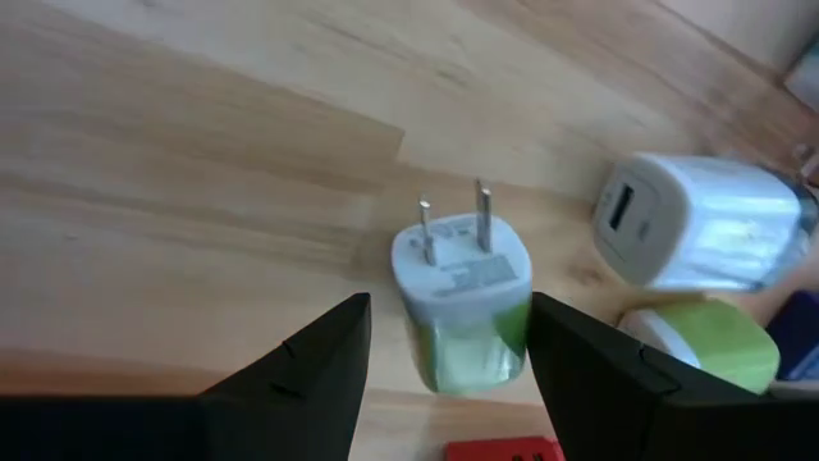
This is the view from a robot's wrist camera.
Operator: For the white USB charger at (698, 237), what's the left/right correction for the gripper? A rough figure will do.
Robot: Something like 5 cm right.
